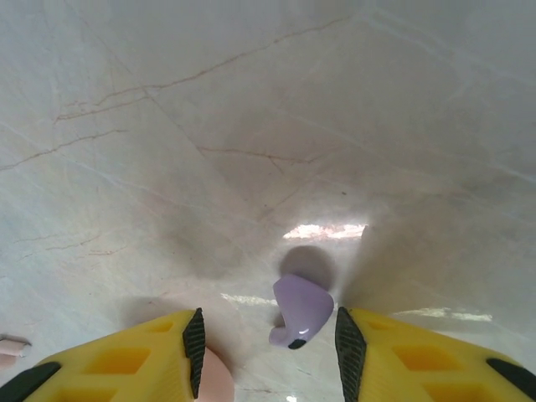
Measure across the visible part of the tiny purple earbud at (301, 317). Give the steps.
Real span ≈ 1.8 cm
Opposite edges: (299, 346), (304, 280)
Span in pixels = sqrt((304 - 299)^2 + (346 - 280)^2) = 66 px
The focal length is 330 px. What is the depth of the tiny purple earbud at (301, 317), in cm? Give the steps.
Distance from the camera = focal length * real span / span in pixels = 330 * 1.8 / 66 = 9.0 cm
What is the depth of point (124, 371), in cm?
7.0
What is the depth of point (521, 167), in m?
0.062
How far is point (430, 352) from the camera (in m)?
0.068
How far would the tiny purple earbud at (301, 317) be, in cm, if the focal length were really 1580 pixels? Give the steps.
Distance from the camera = focal length * real span / span in pixels = 1580 * 1.8 / 66 = 43.1 cm
